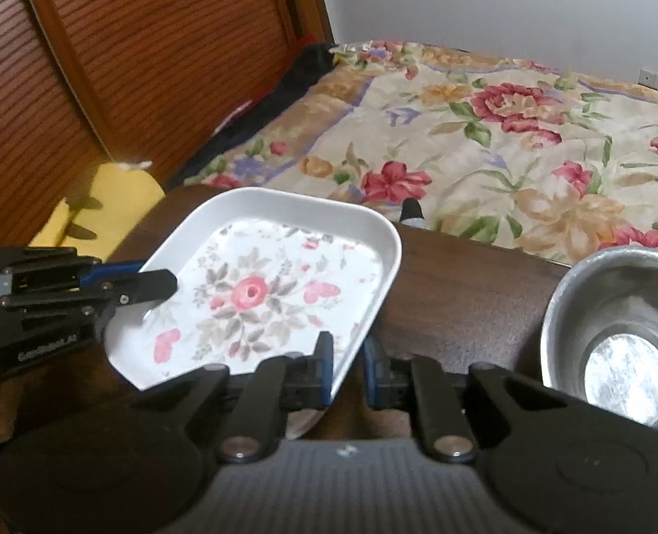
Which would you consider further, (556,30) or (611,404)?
(556,30)

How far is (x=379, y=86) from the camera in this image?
90.8 cm

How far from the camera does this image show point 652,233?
1.492ft

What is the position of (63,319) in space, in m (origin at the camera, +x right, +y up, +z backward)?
(-0.124, -0.025, -0.135)

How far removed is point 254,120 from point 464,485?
3.019ft

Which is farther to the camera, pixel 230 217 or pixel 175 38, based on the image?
pixel 175 38

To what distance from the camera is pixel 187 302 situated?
0.599 feet

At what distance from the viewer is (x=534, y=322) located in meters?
0.181

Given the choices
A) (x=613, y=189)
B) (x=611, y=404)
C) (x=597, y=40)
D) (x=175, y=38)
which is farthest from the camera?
(x=597, y=40)

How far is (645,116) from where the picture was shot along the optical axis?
622 mm

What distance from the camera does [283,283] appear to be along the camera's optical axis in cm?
17.5

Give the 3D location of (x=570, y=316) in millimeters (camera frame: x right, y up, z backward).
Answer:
(117, -25, -149)

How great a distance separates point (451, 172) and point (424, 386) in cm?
64.0

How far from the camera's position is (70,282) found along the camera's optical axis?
181 mm

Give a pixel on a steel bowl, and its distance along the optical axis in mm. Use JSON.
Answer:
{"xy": [637, 350], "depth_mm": 143}

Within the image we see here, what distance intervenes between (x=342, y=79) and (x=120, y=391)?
96.5 cm

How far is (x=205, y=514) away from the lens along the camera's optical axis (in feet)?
0.143

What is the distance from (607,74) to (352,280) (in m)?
1.852
